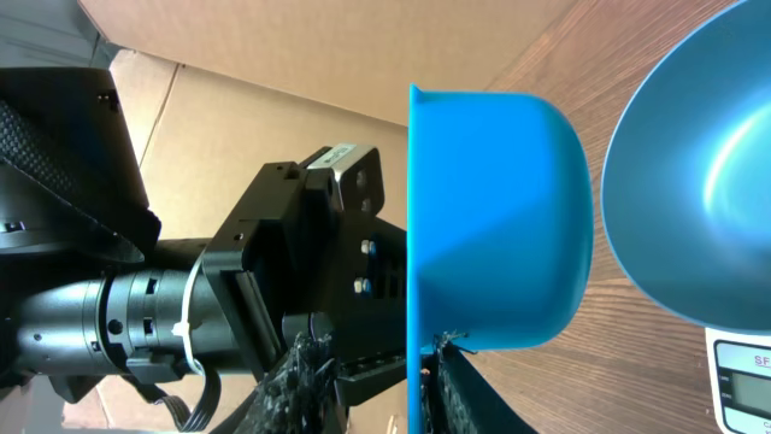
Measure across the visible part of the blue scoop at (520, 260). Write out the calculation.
True size: about 4.3 cm
Edges: (407, 259), (589, 262)
Size in pixels = sqrt((589 - 407)^2 + (262 - 259)^2) = 182 px
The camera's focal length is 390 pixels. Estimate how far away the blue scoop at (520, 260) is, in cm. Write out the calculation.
Distance from the camera = focal length * true size / size in pixels = 390 * 4.3 / 182 = 9.2 cm
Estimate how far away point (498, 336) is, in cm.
9.4
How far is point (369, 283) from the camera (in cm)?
13.4
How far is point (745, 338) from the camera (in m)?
0.238
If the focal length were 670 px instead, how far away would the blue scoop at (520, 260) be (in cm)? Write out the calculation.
Distance from the camera = focal length * true size / size in pixels = 670 * 4.3 / 182 = 15.8 cm
